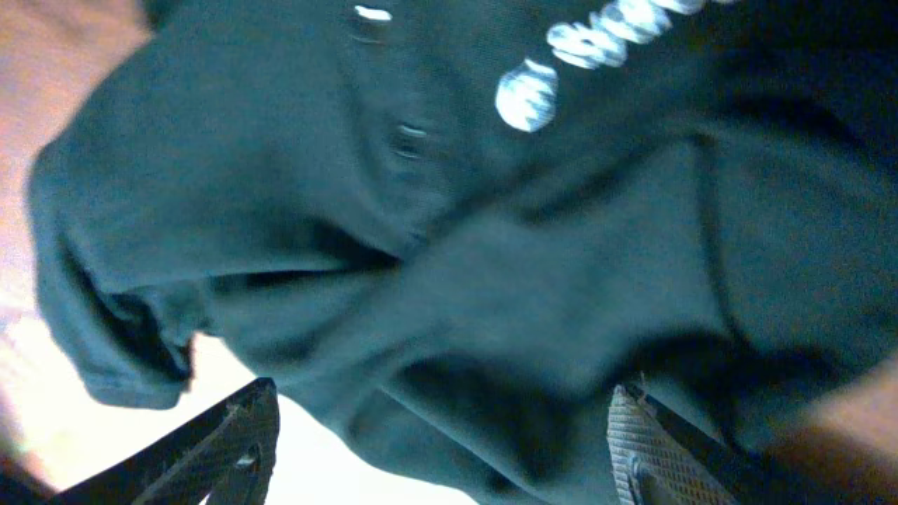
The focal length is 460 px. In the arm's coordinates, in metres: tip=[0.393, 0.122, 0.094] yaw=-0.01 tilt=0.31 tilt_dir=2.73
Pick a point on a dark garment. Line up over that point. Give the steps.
Dark garment: at (463, 281)
Where the gripper would land: (513, 266)
Offset right in the picture ~ -0.021 m
Offset up in the picture ~ -0.008 m
Picture right, in the arm's axes = (cos(yaw), sin(yaw)) = (cos(-0.01), sin(-0.01)) = (1.000, -0.010)
Picture up, in the arm's axes = (-sin(yaw), cos(yaw)) = (0.010, 1.000)
Move = offset right * picture right + offset up * picture up = -0.021 * (1.000, -0.010) + (-0.008) * (0.010, 1.000) = (-0.021, -0.008) m
Goal = tip + move = (0.393, 0.122) + (-0.021, -0.008) = (0.372, 0.114) m
Length of the move = sqrt((-0.021)**2 + (-0.008)**2) = 0.022 m
Already lined up (within 0.02 m)? 0.022 >= 0.02, so no
